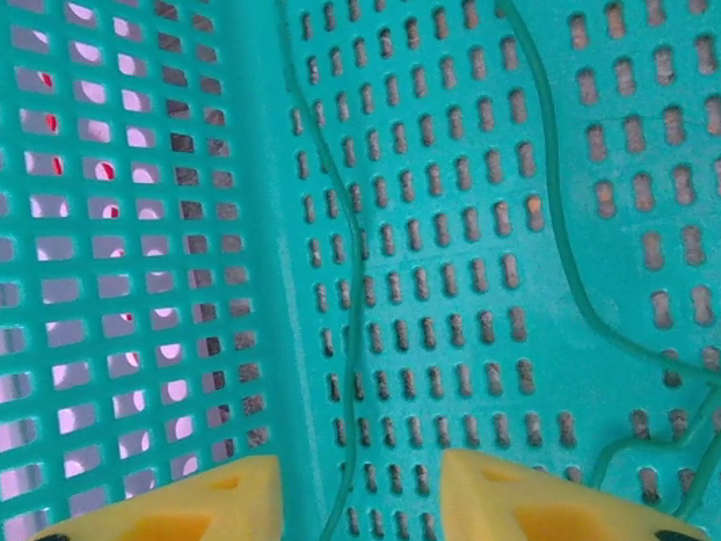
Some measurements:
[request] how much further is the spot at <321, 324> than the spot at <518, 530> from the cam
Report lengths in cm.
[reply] 11.2cm.
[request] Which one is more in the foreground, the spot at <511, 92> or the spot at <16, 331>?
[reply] The spot at <16, 331>.
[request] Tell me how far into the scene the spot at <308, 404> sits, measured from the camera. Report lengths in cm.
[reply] 18.0cm.
